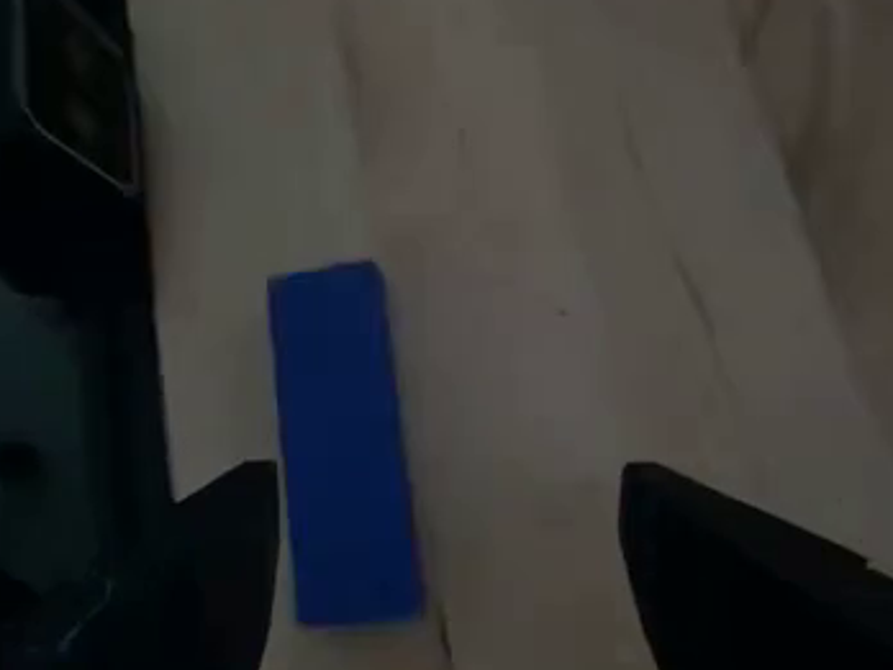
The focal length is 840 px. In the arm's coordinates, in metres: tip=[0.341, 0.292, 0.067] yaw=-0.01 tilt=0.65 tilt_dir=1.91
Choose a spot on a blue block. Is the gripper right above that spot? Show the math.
Blue block: pixel (355, 560)
Going straight down, the gripper lands at: (513, 515)
Offset right in the image ≈ -0.030 m
Offset up in the image ≈ -0.009 m
Image right, in the arm's axes = (cos(yaw), sin(yaw)) = (cos(-0.01), sin(-0.01)) = (1.000, -0.010)
Image up, in the arm's axes = (-sin(yaw), cos(yaw)) = (0.010, 1.000)
Move = offset right * image right + offset up * image up = -0.030 * (1.000, -0.010) + (-0.009) * (0.010, 1.000) = (-0.030, -0.009) m
Goal = tip + move = (0.341, 0.292) + (-0.030, -0.009) = (0.311, 0.283) m
Length of the move = sqrt((-0.030)^2 + (-0.009)^2) = 0.031 m
Lined up (within 0.02 m)? 0.031 >= 0.02, so no
